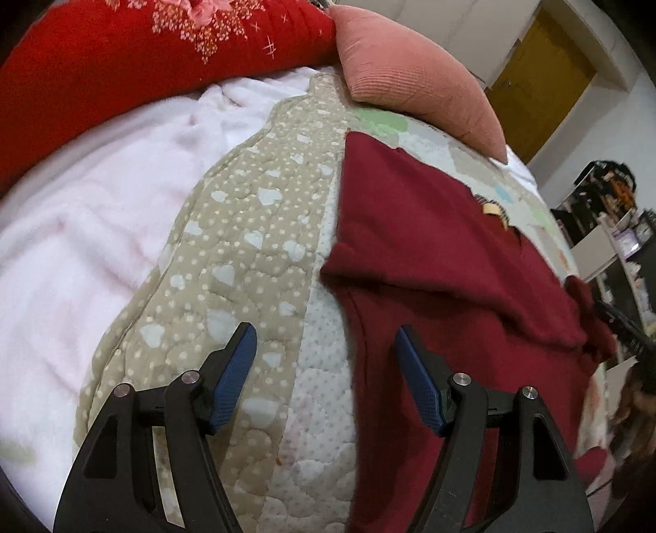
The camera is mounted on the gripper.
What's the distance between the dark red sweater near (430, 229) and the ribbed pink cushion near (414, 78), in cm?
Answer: 29.2 cm
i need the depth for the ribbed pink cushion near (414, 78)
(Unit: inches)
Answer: 11.2 in
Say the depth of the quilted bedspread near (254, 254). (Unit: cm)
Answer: 14.1 cm
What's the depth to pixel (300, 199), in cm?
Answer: 18.0 cm
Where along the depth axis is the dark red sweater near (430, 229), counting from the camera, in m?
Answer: 0.168 m
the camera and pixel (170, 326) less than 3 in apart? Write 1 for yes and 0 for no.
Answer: 0
